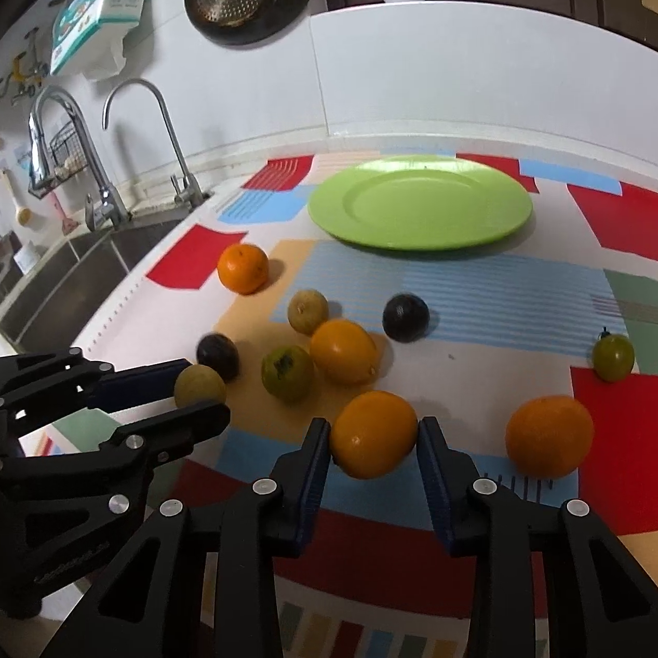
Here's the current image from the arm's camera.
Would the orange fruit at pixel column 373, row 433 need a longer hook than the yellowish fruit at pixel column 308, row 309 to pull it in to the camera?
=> No.
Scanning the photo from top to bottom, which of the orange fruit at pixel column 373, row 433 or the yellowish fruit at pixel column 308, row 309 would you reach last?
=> The orange fruit.
